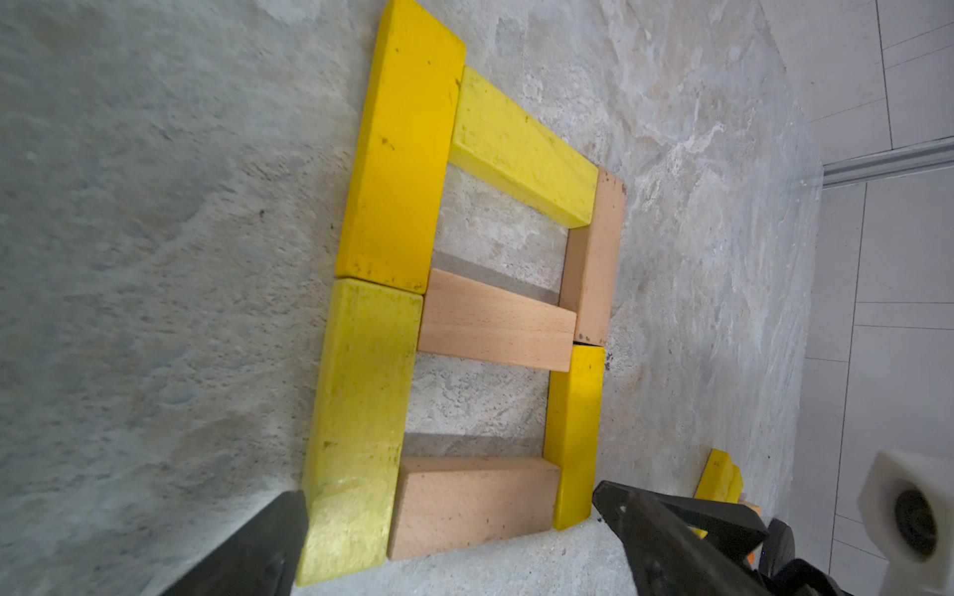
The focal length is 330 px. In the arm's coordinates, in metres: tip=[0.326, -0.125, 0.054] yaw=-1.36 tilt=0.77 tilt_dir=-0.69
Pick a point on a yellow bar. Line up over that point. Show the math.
Yellow bar: pixel (353, 458)
Where the gripper would land: (411, 459)
Gap right in the picture ≈ -0.021 m
Gap up in the picture ≈ 0.007 m
Picture right, in the arm's axes = (cos(yaw), sin(yaw)) = (cos(-1.36), sin(-1.36)) = (0.209, -0.978)
Picture up, in the arm's axes = (-sin(yaw), cos(yaw)) = (0.978, 0.209)
Move = gap right * picture right + gap up * picture up = -0.021 * (0.209, -0.978) + 0.007 * (0.978, 0.209) = (0.002, 0.022) m
Goal = tip + move = (0.326, -0.125) + (0.002, 0.022) = (0.328, -0.103) m
Length of the move = sqrt(0.002^2 + 0.022^2) = 0.022 m
Already lined up (within 0.02 m)? 0.022 >= 0.02, so no
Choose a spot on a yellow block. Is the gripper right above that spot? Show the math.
Yellow block: pixel (505, 147)
Where the gripper would land: (411, 459)
Gap right in the picture ≈ 0.040 m
Gap up in the picture ≈ 0.112 m
Picture right, in the arm's axes = (cos(yaw), sin(yaw)) = (cos(-1.36), sin(-1.36)) = (0.209, -0.978)
Picture up, in the arm's axes = (-sin(yaw), cos(yaw)) = (0.978, 0.209)
Move = gap right * picture right + gap up * picture up = 0.040 * (0.209, -0.978) + 0.112 * (0.978, 0.209) = (0.118, -0.016) m
Goal = tip + move = (0.326, -0.125) + (0.118, -0.016) = (0.444, -0.141) m
Length of the move = sqrt(0.118^2 + (-0.016)^2) = 0.119 m
Lined up (within 0.02 m)? 0.119 >= 0.02, so no
